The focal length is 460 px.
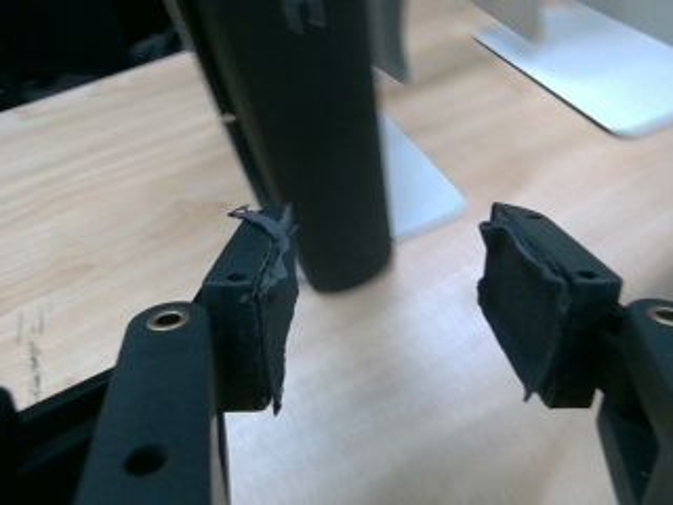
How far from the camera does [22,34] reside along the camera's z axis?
1.55 meters

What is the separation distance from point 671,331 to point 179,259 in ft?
0.62

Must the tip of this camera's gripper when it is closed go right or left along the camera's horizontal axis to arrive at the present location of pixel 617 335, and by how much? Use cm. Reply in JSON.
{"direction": "right", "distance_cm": 3.0}

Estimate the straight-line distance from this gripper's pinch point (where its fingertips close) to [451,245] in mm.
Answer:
86

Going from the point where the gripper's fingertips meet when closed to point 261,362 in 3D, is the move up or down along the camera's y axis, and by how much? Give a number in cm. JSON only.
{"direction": "down", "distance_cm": 1.7}

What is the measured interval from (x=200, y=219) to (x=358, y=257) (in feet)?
0.31

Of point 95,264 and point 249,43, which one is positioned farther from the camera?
point 95,264

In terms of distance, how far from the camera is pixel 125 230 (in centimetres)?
22.9

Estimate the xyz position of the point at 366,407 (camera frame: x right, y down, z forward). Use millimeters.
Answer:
(10, 52, 152)

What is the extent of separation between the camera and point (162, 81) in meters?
0.32

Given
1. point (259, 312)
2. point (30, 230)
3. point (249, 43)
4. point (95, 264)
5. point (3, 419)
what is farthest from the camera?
point (30, 230)

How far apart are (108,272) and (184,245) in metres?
0.04

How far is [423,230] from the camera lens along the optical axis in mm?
197

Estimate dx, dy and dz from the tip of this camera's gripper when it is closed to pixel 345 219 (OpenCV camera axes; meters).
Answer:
(-0.013, -0.013, 0.044)

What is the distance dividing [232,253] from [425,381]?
0.306ft

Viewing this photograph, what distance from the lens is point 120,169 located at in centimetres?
26.3

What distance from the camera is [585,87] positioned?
0.24m

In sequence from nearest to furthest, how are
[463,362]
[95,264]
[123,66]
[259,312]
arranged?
[259,312] < [463,362] < [95,264] < [123,66]

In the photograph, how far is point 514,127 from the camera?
0.23 metres

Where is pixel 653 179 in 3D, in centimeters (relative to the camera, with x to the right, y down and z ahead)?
(14.2, -3.2, 19.5)

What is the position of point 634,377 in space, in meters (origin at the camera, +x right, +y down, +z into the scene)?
(0.044, 0.018, 0.064)

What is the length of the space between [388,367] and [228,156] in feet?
0.51

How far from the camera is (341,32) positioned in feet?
0.36

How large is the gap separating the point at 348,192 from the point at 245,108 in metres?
0.04

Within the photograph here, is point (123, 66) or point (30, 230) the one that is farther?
point (123, 66)

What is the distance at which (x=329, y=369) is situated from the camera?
6.42 inches

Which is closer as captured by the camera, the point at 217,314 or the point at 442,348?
the point at 217,314
